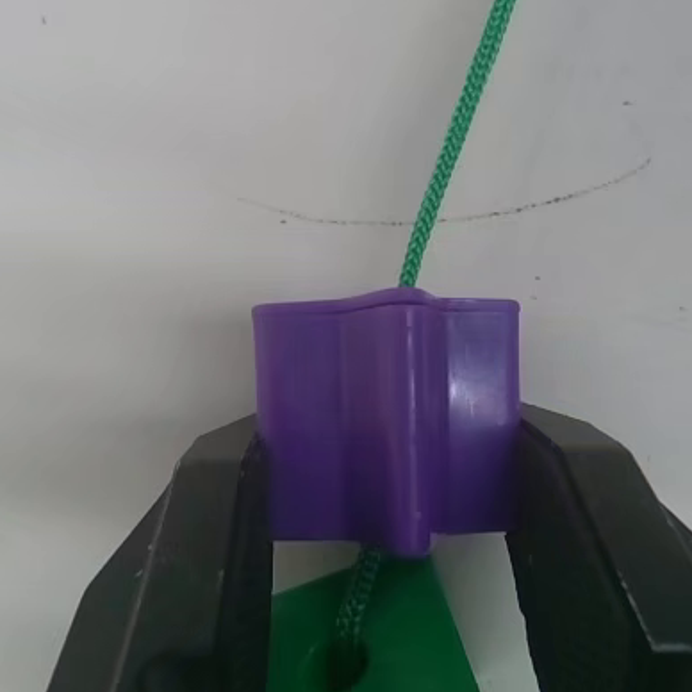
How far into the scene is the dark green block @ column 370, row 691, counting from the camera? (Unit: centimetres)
8.7 cm
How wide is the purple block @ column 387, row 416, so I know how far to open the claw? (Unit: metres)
0.032 m
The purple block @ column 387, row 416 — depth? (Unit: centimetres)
8.1 cm
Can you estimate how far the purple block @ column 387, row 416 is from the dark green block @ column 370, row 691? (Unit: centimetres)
3.5 cm
